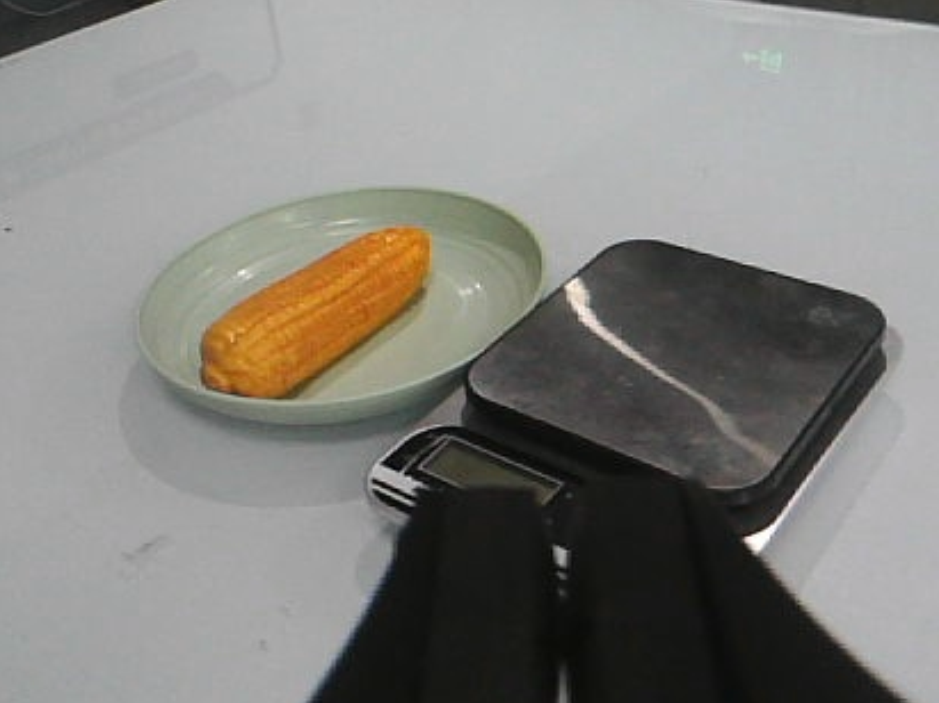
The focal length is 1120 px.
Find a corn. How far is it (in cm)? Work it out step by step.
Position in the image: (305, 320)
Edge pixels: (292, 274), (346, 353)
Size in the image = sqrt((346 - 292)**2 + (353 - 274)**2) = 96 px
Real size ~ 4.4 cm
Distance = focal length * real size / size in the image = 1120 * 4.4 / 96 = 51.3 cm
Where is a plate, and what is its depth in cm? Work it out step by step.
Position in the image: (483, 286)
Edge pixels: (142, 351), (542, 262)
Size in the image = sqrt((542 - 142)**2 + (351 - 262)**2) = 410 px
Real size ~ 19.2 cm
Distance = focal length * real size / size in the image = 1120 * 19.2 / 410 = 52.4 cm
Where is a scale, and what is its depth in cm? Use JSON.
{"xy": [707, 368], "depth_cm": 44.8}
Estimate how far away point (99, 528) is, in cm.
45.4
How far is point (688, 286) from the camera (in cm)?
50.3
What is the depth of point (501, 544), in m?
0.10
